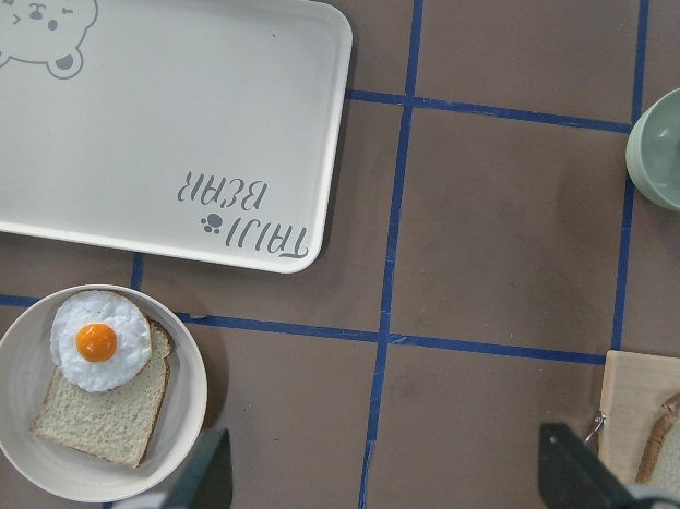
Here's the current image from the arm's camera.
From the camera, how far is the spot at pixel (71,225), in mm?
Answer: 489 mm
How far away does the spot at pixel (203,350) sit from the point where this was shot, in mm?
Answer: 492 mm
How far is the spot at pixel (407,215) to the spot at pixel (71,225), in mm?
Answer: 326 mm
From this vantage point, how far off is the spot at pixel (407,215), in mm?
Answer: 502 mm
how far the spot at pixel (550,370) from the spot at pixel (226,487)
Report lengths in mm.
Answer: 440 mm
